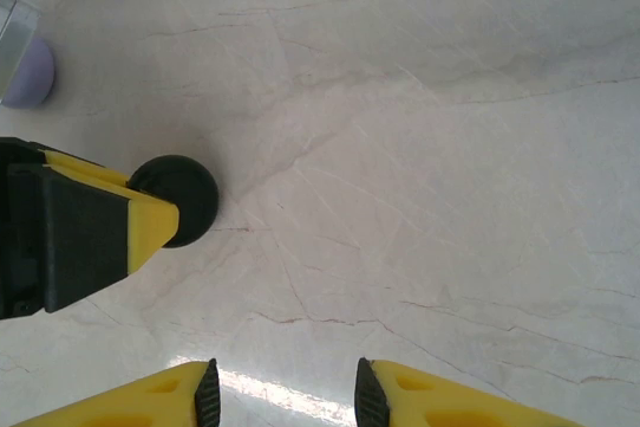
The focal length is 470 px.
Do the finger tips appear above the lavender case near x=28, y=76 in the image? No.
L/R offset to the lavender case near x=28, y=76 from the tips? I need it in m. From here, 0.155 m to the left.
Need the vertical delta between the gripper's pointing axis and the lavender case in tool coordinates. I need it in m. Estimate: 0.021 m up.
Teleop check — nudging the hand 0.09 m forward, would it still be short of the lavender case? Yes.
